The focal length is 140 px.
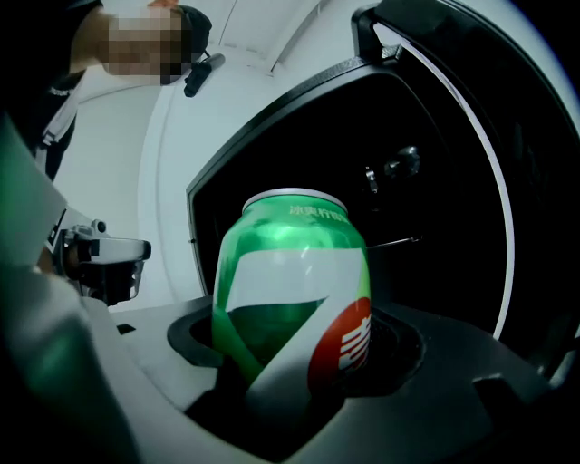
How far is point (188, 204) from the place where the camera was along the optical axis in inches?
11.24

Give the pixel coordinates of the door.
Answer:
[507, 163]

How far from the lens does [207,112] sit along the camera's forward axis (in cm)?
65.1

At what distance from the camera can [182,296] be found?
478mm

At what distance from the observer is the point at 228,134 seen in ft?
2.333

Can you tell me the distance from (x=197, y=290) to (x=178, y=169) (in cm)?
60.2

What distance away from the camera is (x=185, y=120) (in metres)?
0.572

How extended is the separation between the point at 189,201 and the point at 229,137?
67.5cm

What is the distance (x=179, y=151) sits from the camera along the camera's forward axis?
21.81 inches

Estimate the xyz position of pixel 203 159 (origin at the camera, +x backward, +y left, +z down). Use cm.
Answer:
(-61.9, 47.1, -37.3)

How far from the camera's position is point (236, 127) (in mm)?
745

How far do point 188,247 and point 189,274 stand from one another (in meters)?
0.119

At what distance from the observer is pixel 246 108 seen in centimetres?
80.1

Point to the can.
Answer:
[294, 290]

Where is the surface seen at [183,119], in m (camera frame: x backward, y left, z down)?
(-0.566, 0.654, -0.671)
